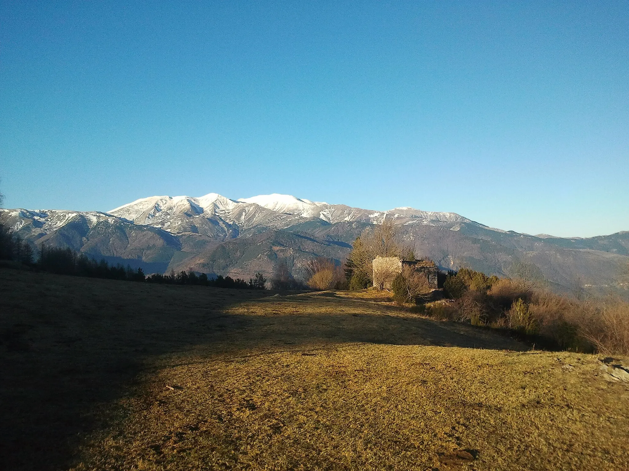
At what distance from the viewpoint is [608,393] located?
8117mm

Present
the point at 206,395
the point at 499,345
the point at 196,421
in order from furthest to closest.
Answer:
the point at 499,345 > the point at 206,395 > the point at 196,421

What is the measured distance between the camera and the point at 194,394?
880 cm

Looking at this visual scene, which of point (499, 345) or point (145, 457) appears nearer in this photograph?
point (145, 457)

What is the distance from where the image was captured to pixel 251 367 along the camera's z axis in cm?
1106

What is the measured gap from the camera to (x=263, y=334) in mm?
16953

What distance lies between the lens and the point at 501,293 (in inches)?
1938

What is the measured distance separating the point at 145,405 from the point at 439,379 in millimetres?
6968

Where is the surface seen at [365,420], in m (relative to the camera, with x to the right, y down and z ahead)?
(0.99, 3.57, 7.23)

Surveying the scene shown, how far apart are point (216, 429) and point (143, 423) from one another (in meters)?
1.54

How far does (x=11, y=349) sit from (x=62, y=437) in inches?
250

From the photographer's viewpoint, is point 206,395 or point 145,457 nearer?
point 145,457

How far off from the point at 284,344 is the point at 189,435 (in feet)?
26.5

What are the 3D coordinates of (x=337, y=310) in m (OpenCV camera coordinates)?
(1.62, 5.36, 26.86)

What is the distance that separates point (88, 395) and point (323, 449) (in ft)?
19.3

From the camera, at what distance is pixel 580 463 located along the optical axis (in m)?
5.85

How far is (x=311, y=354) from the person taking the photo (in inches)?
501

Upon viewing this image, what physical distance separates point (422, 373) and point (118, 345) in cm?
1045

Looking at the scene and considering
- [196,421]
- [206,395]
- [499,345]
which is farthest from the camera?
[499,345]

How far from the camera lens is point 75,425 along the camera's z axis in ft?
23.3

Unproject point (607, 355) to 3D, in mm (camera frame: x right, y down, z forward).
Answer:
(8415, 3443, 10750)

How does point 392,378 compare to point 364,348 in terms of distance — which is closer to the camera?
point 392,378

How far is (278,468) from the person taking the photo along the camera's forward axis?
571 cm
